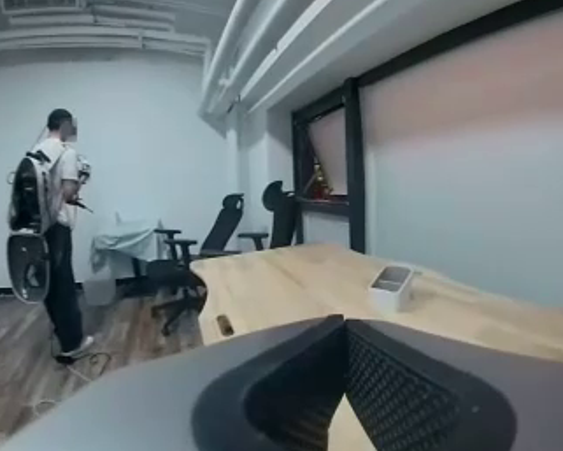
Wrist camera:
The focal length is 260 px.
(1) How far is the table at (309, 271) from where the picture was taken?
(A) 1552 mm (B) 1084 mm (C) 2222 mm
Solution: B
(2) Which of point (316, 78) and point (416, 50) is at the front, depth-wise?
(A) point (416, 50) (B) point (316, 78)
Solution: A
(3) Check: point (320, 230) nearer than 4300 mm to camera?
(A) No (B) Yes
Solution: B
